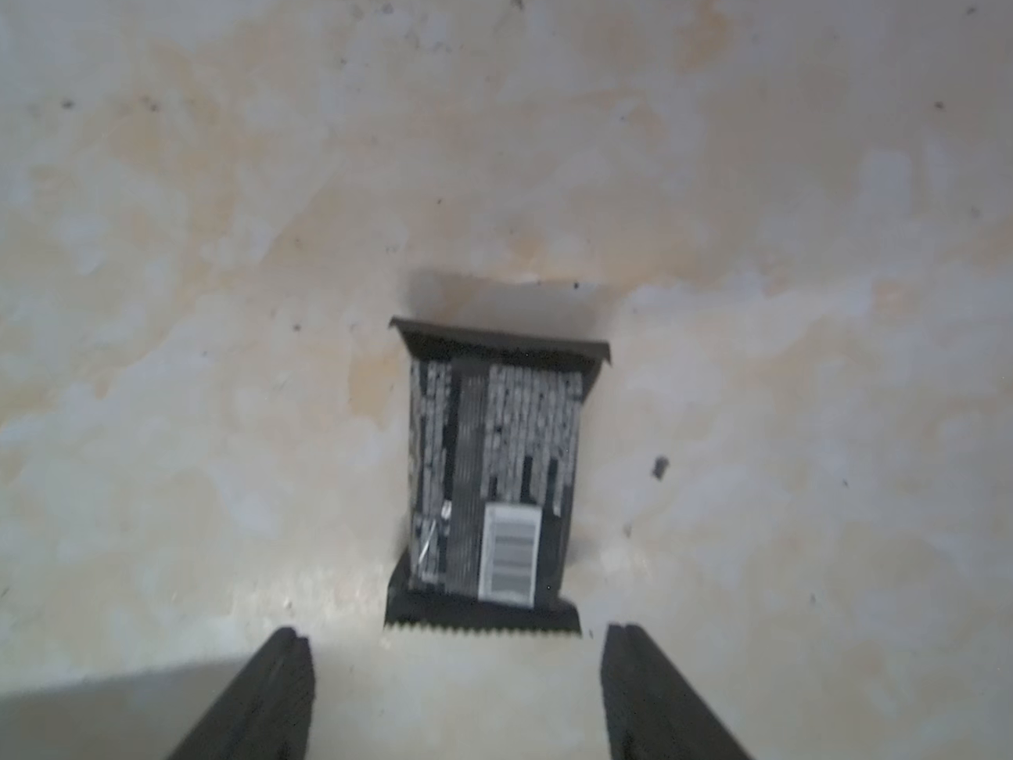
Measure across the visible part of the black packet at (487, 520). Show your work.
Physical span ≈ 7.5 cm
Edge pixels: (480, 629), (500, 333)
Apparent span = sqrt((500 - 480)^2 + (629 - 333)^2) = 297 px
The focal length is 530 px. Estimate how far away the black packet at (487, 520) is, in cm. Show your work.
Depth = focal length * physical span / apparent span = 530 * 7.5 / 297 = 13.4 cm
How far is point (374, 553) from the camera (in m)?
0.155
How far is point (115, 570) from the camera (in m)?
0.160
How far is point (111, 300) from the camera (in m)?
0.140
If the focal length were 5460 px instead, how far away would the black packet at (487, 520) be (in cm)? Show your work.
Depth = focal length * physical span / apparent span = 5460 * 7.5 / 297 = 137.9 cm
